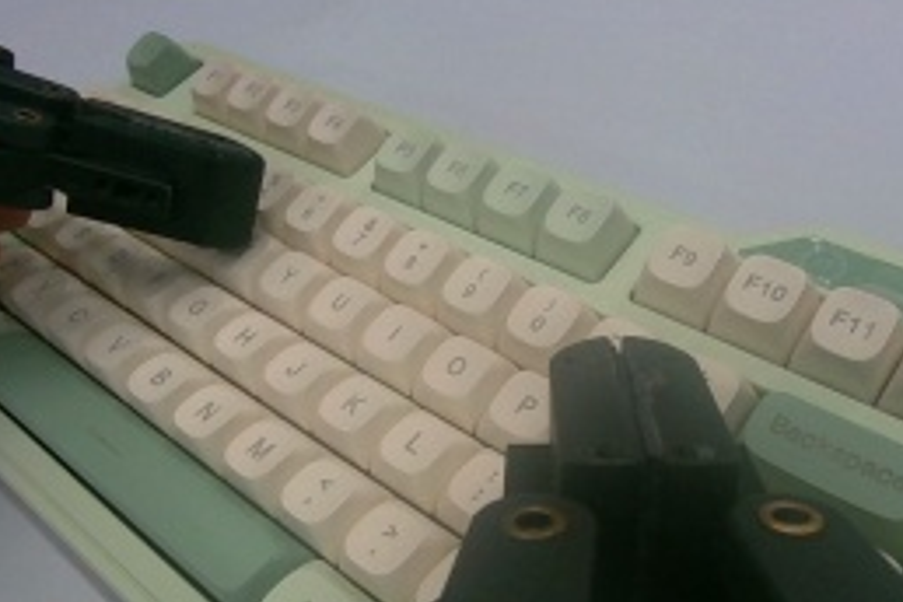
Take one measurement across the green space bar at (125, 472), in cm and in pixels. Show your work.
True size: about 1.8 cm
Opposite edges: (102, 499), (159, 433)
Size in the image = sqrt((159 - 102)^2 + (499 - 433)^2) = 87 px
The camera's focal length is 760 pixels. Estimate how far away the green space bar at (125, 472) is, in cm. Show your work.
Depth = focal length * true size / size in the image = 760 * 1.8 / 87 = 15.7 cm
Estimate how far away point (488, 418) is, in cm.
15.6
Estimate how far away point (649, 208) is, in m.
0.185
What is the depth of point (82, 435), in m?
0.171
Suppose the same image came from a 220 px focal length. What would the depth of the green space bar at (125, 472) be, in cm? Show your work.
Depth = focal length * true size / size in the image = 220 * 1.8 / 87 = 4.6 cm
